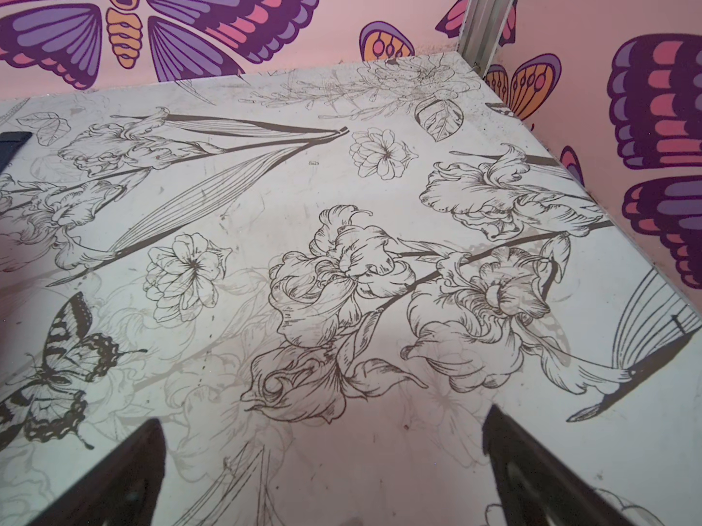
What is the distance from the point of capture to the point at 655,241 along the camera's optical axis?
10.99 inches

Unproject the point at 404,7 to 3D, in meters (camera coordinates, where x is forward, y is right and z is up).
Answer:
(0.378, 0.061, 0.281)

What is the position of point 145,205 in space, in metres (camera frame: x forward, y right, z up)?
(0.232, -0.155, 0.041)

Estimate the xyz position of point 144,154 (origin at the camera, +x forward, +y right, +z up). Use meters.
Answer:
(0.265, -0.179, 0.088)

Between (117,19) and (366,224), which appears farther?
(117,19)

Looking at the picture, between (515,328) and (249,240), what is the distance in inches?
6.78

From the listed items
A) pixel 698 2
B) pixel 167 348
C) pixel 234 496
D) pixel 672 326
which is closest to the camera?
pixel 234 496

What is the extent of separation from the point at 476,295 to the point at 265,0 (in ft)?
1.160

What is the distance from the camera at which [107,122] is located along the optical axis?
0.288 m

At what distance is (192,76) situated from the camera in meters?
0.368

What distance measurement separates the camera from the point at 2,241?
0.678 ft

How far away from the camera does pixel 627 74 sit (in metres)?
0.277

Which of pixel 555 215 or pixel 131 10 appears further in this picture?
pixel 131 10

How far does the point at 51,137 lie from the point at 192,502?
1.047ft

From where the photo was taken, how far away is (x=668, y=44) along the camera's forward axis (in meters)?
0.248

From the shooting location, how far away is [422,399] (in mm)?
171

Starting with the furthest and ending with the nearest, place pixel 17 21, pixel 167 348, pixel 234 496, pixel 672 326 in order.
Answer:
pixel 17 21 → pixel 672 326 → pixel 167 348 → pixel 234 496

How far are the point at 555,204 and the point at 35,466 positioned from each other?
34.0cm

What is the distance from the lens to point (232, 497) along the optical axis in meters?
0.142

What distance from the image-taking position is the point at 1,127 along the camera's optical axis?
0.907ft

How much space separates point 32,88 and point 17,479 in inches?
15.54

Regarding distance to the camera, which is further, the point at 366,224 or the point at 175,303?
the point at 366,224

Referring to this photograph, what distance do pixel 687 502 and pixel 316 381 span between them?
16.6 centimetres
